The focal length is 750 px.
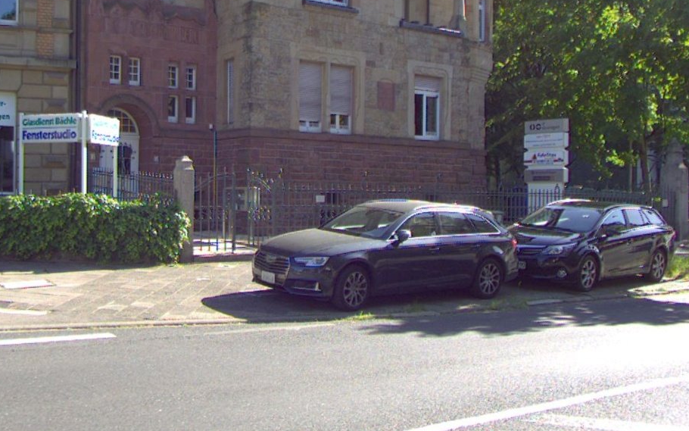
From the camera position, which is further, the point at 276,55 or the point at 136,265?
the point at 276,55

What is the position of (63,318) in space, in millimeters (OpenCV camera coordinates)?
(-3237, 1152, 8236)

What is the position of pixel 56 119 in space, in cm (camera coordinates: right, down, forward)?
(-570, -183, 1404)

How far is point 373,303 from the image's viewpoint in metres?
10.8

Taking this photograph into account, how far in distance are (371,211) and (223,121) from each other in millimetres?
8667

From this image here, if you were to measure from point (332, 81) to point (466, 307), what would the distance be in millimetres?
12201

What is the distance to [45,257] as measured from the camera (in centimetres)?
1220

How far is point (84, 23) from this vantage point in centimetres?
1833

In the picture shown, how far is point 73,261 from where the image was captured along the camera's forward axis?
12.0 metres

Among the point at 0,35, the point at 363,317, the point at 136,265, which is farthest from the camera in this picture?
the point at 0,35

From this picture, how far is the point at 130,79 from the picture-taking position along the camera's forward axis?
19186mm

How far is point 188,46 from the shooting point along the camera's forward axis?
20356 mm

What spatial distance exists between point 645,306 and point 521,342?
13.6ft

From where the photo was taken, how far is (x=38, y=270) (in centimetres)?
1102

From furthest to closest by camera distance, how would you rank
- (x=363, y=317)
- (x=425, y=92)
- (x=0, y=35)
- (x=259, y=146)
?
1. (x=425, y=92)
2. (x=259, y=146)
3. (x=0, y=35)
4. (x=363, y=317)

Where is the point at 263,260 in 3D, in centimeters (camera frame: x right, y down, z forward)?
(-117, 62, 1074)

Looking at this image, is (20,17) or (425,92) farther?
(425,92)

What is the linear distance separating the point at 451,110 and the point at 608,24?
7113 millimetres

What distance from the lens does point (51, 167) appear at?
1798cm

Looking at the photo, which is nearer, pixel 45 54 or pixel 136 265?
pixel 136 265

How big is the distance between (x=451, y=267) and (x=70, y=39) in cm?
1166

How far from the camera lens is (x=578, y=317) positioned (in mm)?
10329

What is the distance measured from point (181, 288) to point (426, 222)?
3.87 meters
